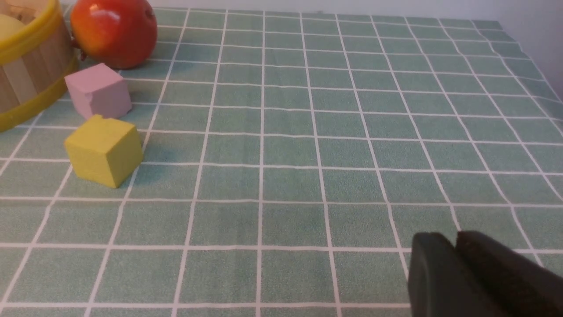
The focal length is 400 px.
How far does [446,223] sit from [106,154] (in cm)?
24.5

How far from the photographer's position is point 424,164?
339 millimetres

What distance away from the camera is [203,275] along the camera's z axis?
248mm

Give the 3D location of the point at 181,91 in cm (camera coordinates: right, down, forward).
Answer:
(-10.5, -7.2, 38.9)

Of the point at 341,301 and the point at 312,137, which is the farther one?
the point at 312,137

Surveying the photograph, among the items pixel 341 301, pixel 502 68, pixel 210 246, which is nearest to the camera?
pixel 341 301

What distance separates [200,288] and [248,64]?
0.268 meters

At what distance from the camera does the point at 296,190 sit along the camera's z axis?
0.306 m

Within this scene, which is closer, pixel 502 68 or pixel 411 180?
pixel 411 180

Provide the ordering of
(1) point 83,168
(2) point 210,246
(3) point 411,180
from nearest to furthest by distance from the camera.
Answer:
(2) point 210,246 < (1) point 83,168 < (3) point 411,180

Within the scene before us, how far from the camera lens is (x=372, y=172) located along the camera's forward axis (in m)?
0.327

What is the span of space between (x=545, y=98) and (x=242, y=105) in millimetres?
324

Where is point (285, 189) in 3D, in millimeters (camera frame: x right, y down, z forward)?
(-3, 18, 306)

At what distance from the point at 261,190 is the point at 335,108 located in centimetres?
13.0

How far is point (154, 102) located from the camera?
1.225 ft

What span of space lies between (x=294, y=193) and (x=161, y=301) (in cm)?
12.0

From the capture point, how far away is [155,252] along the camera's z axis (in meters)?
0.258

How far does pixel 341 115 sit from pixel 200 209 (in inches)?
6.66

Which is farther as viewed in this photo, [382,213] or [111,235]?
[382,213]

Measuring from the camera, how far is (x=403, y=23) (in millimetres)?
536

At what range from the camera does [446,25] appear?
21.38 inches

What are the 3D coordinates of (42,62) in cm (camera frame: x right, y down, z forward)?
(-21.0, -8.7, 34.0)

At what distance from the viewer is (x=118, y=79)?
0.334 meters
